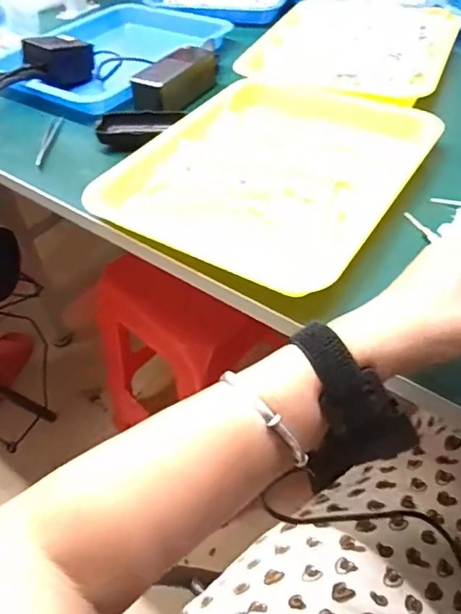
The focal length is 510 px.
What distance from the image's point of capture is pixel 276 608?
0.439 m

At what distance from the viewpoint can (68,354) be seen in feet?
4.430

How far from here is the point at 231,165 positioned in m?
0.544

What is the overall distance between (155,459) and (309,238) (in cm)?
25.8

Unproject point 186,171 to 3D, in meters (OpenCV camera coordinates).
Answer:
(-0.047, -0.145, 0.536)

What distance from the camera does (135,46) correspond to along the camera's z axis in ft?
2.741

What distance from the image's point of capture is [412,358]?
0.287 meters

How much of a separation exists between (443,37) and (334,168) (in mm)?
347

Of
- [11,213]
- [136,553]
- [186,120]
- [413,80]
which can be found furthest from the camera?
[11,213]

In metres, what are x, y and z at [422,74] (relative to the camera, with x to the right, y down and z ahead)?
(0.244, -0.297, 0.642)

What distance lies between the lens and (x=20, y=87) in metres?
0.673

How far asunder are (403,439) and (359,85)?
487mm

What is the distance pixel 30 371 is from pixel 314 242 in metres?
1.095

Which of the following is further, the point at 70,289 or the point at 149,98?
the point at 70,289

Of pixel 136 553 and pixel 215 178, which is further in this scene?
pixel 215 178

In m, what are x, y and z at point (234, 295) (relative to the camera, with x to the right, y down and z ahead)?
(0.004, -0.011, 0.447)

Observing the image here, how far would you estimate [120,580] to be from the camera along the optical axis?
25.4cm

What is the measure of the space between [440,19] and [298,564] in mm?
754

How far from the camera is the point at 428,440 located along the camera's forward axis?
0.583 m

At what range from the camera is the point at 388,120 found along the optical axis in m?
0.565

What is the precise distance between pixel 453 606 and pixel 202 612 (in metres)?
0.224

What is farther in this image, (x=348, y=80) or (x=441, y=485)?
(x=348, y=80)

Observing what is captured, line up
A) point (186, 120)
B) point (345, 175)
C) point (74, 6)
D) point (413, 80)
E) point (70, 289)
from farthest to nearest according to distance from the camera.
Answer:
point (70, 289) → point (74, 6) → point (413, 80) → point (186, 120) → point (345, 175)
